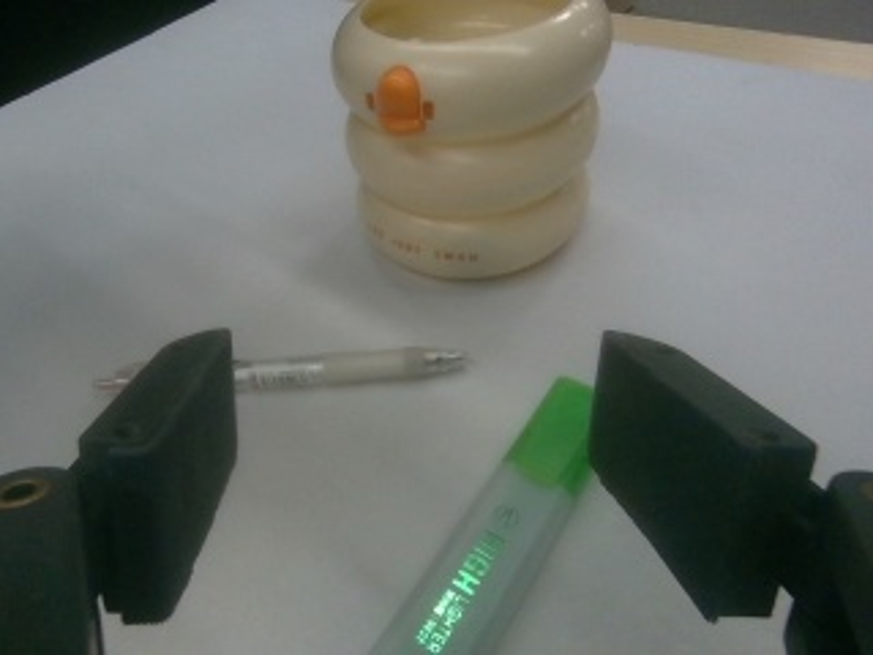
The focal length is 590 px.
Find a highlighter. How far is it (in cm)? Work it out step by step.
Position in the image: (492, 547)
Endpoints: (468, 511), (542, 562)
Span in pixels = sqrt((542 - 468)^2 + (562 - 511)^2) = 90 px
Physical span ≈ 2.4 cm
Depth = focal length * physical span / span in pixels = 590 * 2.4 / 90 = 15.7 cm
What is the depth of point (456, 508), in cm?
18.7
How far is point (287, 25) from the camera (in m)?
0.498
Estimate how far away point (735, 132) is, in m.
0.303
